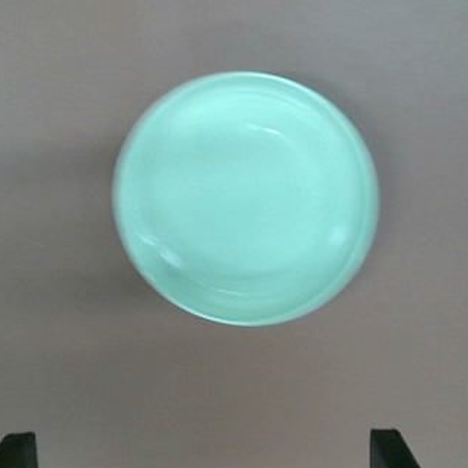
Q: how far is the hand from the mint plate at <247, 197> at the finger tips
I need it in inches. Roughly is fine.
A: 12 in
